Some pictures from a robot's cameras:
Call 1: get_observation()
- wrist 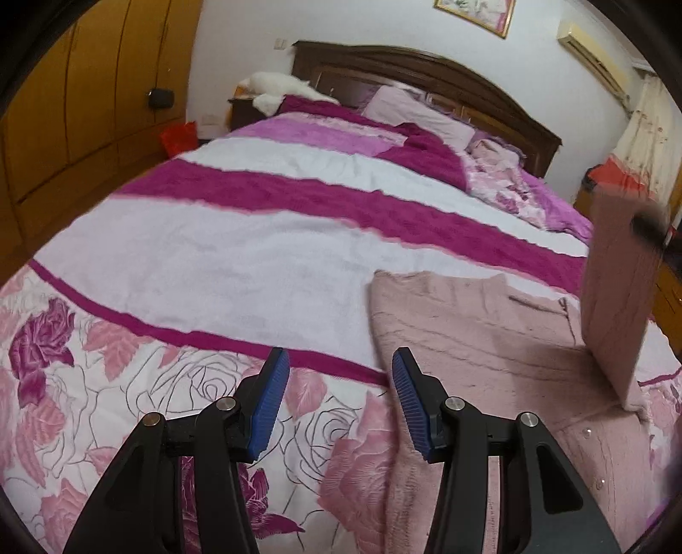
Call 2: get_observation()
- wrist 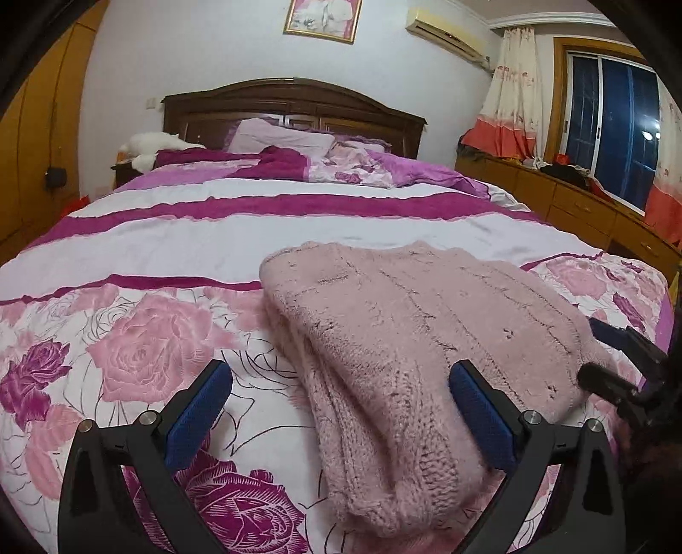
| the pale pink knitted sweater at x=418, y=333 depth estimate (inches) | 4.8 |
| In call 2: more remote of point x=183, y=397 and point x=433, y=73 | point x=433, y=73 |
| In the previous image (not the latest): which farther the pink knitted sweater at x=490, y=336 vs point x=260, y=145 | point x=260, y=145 |
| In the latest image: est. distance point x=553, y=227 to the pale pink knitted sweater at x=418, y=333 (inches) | 33.7 |
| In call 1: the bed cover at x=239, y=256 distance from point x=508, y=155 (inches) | 72.5 |
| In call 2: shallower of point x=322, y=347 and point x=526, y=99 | point x=322, y=347 |
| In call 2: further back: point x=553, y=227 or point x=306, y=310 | point x=553, y=227 |
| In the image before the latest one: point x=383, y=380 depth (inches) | 7.3 |
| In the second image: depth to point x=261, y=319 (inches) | 7.1 |
